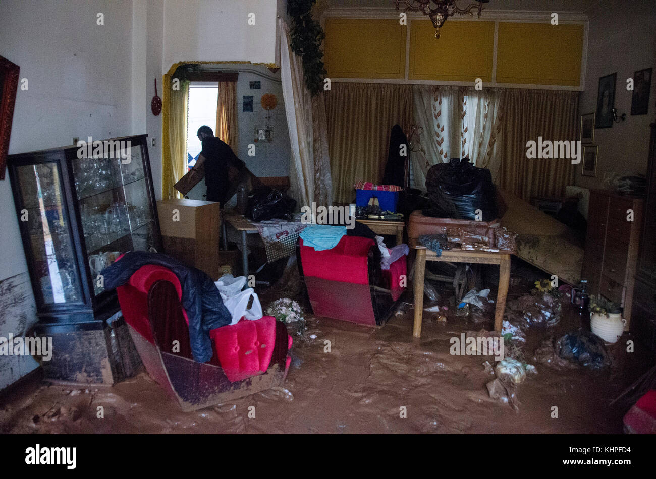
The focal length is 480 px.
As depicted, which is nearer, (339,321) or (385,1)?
(339,321)

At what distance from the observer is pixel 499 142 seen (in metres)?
7.73

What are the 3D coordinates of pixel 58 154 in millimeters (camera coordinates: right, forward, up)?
(-1759, 3121, 554)

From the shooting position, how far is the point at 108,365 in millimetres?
3318

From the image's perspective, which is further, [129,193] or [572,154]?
[572,154]

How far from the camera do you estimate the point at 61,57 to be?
3.47m

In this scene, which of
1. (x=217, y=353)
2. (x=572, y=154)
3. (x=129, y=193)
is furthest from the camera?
(x=572, y=154)

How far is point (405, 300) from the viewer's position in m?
5.29

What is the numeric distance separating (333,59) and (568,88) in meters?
3.74

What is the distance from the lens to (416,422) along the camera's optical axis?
2.99m

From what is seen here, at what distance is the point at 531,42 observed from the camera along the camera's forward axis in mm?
7543

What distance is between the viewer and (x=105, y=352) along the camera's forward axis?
10.9ft

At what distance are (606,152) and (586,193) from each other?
0.61 m

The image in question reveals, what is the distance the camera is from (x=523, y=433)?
2.92m

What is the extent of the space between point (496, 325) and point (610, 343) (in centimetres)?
105

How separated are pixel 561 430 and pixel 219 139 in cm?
478

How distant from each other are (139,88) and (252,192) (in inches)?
64.6

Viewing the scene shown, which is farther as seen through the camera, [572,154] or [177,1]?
[572,154]

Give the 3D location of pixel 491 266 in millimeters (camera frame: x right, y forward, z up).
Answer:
(2123, 6207, -357)

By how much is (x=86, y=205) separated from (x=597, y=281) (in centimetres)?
490

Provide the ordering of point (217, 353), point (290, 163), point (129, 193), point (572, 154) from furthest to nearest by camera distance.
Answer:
point (572, 154) → point (290, 163) → point (129, 193) → point (217, 353)

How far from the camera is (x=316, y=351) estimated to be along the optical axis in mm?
4000

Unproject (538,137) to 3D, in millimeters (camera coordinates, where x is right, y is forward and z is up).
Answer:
(3357, 7645, 1632)
